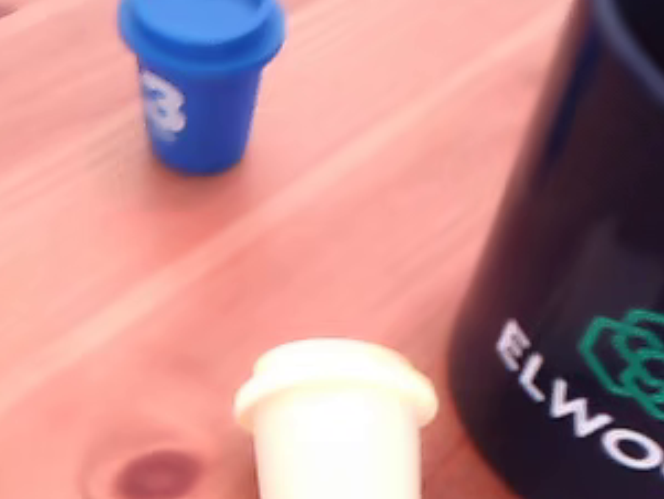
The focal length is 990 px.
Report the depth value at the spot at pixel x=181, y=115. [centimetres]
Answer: The spot at pixel x=181, y=115 sits about 22.6 centimetres away.
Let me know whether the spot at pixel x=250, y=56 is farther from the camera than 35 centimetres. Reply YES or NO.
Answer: NO
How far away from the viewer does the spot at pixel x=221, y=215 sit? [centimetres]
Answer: 23.6 centimetres or so.
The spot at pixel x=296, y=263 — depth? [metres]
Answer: The depth is 0.229 metres.
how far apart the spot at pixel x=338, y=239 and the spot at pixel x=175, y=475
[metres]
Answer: They're about 0.073 metres apart.
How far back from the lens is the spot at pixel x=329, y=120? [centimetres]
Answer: Looks like 26.3 centimetres.
